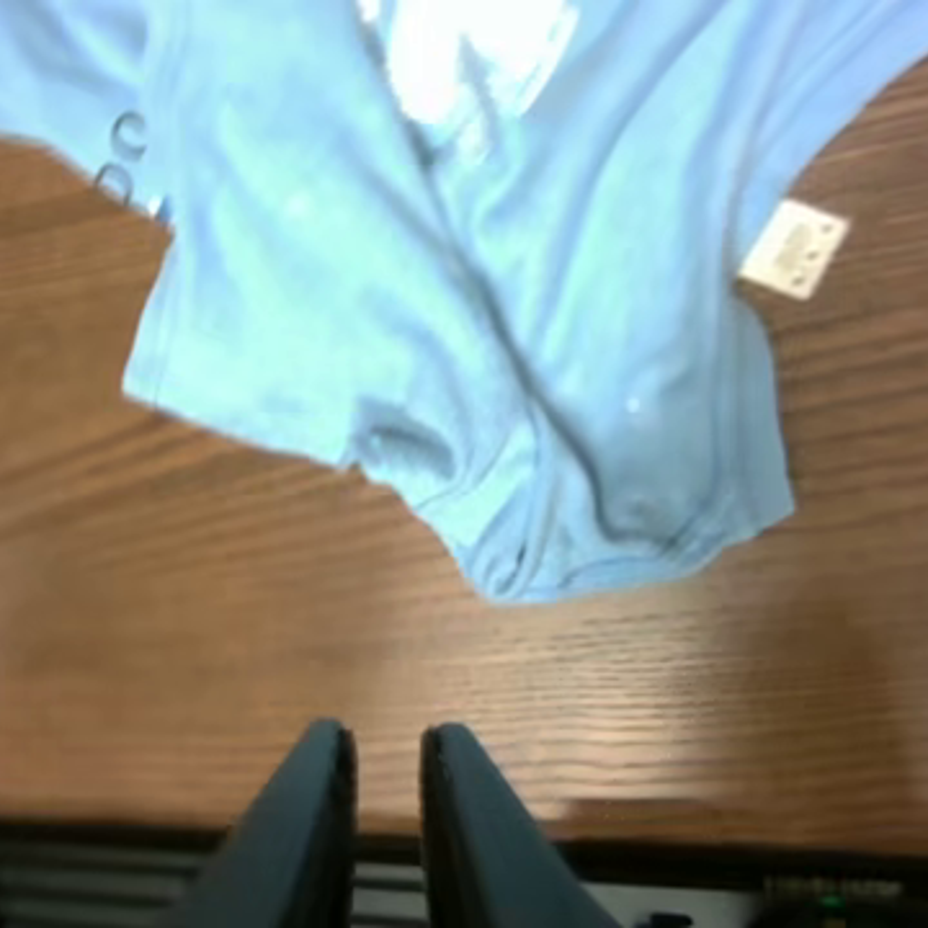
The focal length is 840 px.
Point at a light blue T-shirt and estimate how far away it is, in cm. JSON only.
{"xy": [462, 181], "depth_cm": 28.6}
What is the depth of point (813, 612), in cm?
29.4
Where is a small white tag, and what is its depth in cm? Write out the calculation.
Position in the image: (790, 256)
Edge pixels: (774, 286), (816, 210)
Apparent size = √((816 − 774)² + (286 − 210)²) = 87 px
True size ≈ 2.6 cm
Depth = focal length × true size ÷ apparent size = 840 × 2.6 ÷ 87 = 25.1 cm
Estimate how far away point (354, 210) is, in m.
0.291
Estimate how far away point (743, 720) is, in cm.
31.2
